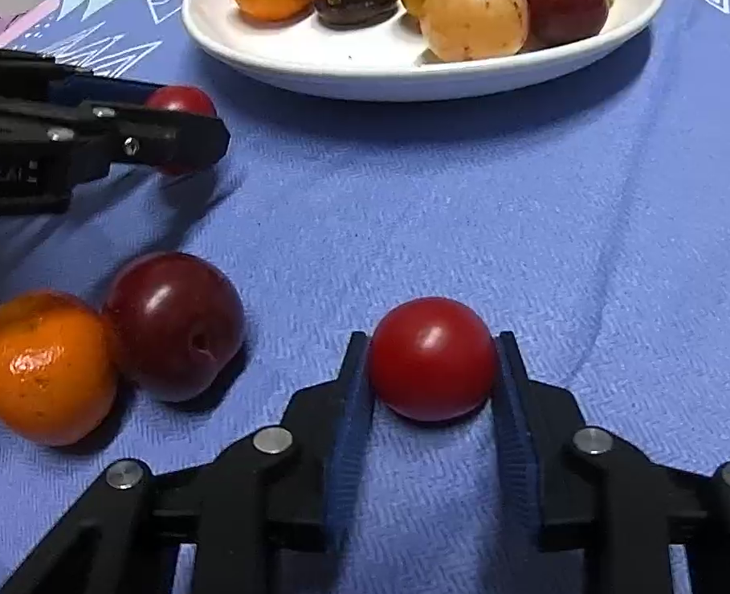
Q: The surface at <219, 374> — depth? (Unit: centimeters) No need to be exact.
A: Roughly 14 centimeters.
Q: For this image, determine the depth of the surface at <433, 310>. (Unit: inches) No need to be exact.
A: 4 inches or so.
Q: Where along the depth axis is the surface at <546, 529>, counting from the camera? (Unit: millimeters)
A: Depth: 65 millimeters.
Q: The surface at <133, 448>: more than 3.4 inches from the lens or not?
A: yep
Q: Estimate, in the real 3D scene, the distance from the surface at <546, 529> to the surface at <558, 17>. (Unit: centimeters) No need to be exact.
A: They're about 18 centimeters apart.
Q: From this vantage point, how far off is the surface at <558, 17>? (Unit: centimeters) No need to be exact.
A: The depth is 16 centimeters.
